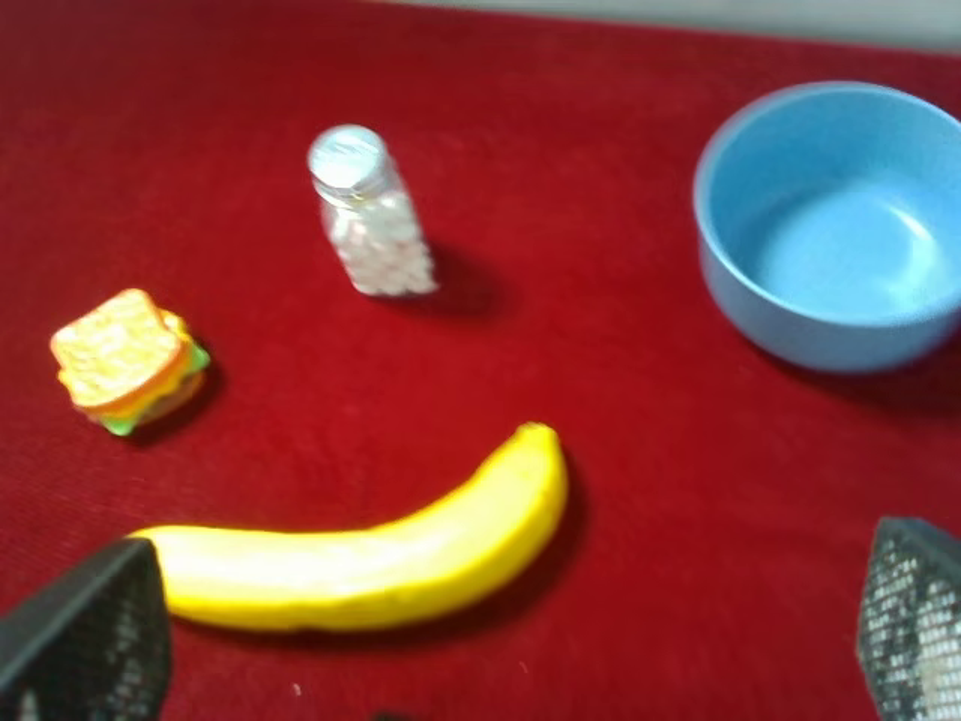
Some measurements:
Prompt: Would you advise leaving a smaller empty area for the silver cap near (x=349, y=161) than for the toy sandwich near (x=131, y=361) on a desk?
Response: yes

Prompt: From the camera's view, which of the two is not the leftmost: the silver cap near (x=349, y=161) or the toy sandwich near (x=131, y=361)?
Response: the silver cap

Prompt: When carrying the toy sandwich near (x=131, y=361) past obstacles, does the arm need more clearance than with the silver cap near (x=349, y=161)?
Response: yes

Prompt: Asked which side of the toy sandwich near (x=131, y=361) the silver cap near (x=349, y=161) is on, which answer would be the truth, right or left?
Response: right

